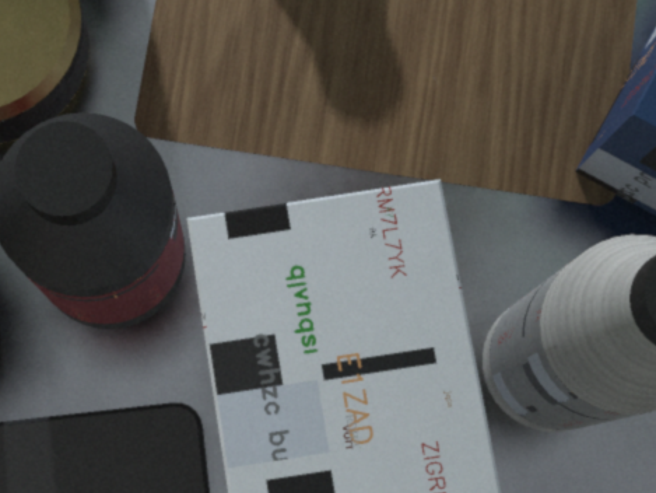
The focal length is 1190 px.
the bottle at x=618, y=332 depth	352 mm
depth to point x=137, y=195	385 mm
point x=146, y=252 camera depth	393 mm
